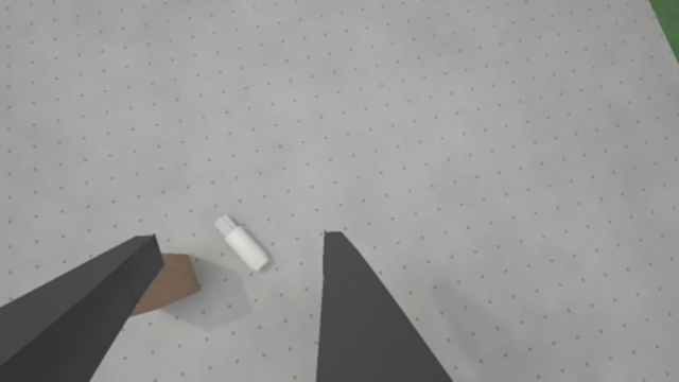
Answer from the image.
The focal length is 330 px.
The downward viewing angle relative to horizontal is 78°.
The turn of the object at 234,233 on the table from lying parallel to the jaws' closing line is 47°.
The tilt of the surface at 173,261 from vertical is 0°.
